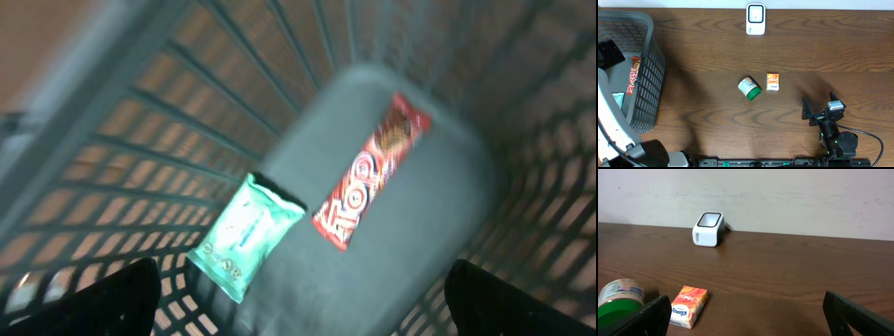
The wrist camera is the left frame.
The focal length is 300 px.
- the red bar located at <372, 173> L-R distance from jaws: Right by 8.3 cm.
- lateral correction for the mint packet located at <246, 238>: Left.
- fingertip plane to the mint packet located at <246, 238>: 20.6 cm.
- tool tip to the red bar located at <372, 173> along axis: 23.7 cm.
